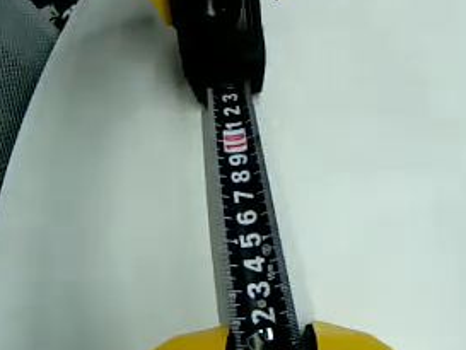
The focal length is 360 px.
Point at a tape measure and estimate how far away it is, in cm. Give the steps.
Pixel: (251, 268)
Opposite edges: (215, 238), (277, 225)
Span in the image = √((277 - 215)² + (238 - 225)²) = 63 px
Physical span ≈ 2.4 cm
Distance from the camera = focal length × physical span / span in the image = 360 × 2.4 / 63 = 13.7 cm
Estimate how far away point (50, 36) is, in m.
0.269
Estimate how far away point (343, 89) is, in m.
0.204
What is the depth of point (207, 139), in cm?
18.4
